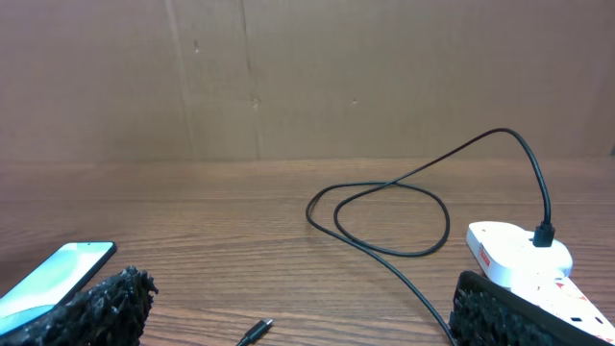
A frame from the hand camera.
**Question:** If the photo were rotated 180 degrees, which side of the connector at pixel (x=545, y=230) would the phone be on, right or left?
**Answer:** right

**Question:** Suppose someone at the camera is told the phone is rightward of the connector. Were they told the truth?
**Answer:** no

